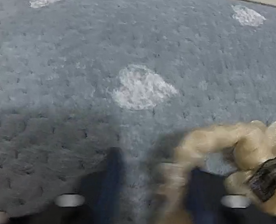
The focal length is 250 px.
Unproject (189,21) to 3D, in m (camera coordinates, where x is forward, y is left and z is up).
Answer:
(0.212, -0.046, 0.082)

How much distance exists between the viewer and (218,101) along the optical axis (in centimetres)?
15.6

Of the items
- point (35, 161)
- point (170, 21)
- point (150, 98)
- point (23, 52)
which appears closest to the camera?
point (35, 161)

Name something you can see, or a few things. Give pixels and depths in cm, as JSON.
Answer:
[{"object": "cream scrunchie", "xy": [249, 167], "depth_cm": 11.7}]

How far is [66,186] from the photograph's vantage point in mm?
119

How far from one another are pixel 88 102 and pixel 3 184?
0.233 feet

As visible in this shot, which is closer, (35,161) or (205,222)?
(205,222)

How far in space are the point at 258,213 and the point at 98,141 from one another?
3.57 inches

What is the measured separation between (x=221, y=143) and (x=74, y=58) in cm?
11.9

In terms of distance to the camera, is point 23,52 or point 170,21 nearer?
point 23,52

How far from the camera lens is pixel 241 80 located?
16.9cm

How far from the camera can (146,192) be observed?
11.9 centimetres

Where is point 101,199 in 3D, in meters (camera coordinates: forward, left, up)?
(0.081, 0.013, -0.030)

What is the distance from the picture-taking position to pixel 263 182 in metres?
0.108

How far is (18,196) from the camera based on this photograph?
114 millimetres

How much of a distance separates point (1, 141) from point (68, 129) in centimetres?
4.3

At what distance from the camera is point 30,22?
0.669 feet

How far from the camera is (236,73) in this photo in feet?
0.568
